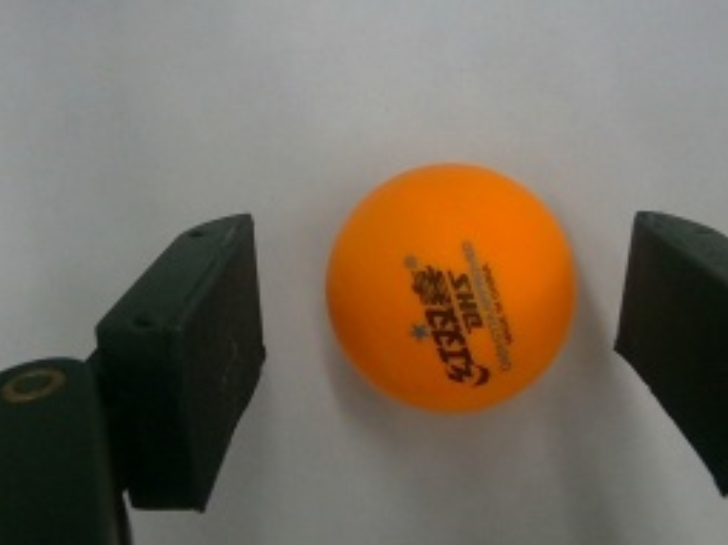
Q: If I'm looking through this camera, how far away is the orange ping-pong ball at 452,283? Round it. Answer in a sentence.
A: The distance from the camera to the orange ping-pong ball at 452,283 is 0.08 m.
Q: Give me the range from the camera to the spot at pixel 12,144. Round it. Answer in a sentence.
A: The spot at pixel 12,144 appears at a camera distance of 0.13 m.
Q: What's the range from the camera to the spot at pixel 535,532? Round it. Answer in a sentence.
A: In camera coordinates, the spot at pixel 535,532 has a depth of 0.11 m.
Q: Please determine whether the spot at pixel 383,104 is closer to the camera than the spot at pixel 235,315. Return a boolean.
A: False
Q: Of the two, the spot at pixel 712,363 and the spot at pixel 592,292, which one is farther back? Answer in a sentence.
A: Of the spot at pixel 712,363 and the spot at pixel 592,292, the more distant from the viewpoint is the spot at pixel 592,292.
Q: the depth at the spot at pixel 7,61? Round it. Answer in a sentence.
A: Measured from the camera, the spot at pixel 7,61 is 0.14 m away.
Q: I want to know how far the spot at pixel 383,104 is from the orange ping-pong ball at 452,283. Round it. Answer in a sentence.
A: The real-world distance between the spot at pixel 383,104 and the orange ping-pong ball at 452,283 is approximately 0.06 m.
